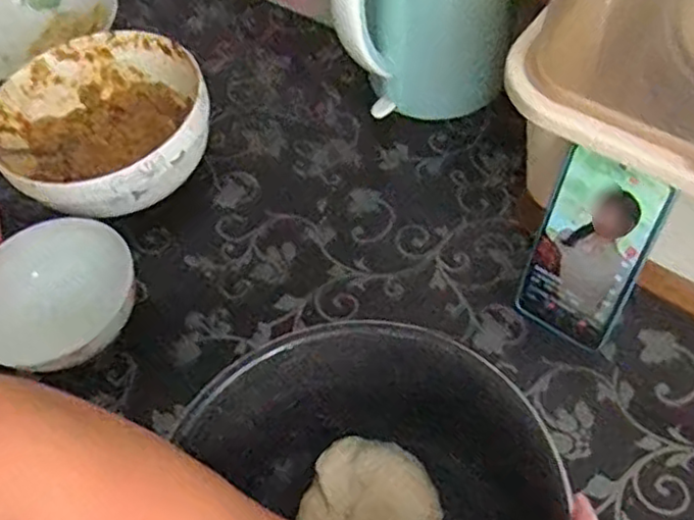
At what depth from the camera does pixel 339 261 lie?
0.656 metres

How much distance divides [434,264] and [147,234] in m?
0.287

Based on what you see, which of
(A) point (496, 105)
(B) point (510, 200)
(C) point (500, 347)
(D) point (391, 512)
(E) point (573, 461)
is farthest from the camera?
(A) point (496, 105)

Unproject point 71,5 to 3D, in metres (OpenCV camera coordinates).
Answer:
(-0.377, -0.350, 0.969)

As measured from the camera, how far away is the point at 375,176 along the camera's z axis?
0.723 metres

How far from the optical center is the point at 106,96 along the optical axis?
2.630ft

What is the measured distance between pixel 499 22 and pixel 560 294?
30.5 cm

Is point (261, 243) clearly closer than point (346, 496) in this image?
No

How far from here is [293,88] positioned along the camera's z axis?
0.818 m

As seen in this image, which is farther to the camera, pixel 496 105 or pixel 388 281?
pixel 496 105

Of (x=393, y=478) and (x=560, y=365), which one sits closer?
(x=393, y=478)

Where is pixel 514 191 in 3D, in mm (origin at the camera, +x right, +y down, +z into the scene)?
(169, -69, 683)

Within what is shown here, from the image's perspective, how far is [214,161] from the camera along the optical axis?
755 mm

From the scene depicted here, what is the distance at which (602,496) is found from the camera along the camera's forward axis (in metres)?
0.510

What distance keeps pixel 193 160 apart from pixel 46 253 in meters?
0.157

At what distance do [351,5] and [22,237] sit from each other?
14.19 inches

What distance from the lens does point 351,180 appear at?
0.725 meters

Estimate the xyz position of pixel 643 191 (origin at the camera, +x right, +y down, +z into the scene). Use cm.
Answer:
(21.1, -4.9, 48.0)

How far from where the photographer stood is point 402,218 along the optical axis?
683 millimetres

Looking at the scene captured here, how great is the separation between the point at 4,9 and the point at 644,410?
0.898m

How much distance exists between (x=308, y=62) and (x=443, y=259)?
338 millimetres

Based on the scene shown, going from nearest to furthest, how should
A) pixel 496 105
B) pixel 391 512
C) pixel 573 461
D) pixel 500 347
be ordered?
pixel 391 512 < pixel 573 461 < pixel 500 347 < pixel 496 105

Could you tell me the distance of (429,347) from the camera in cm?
53.1
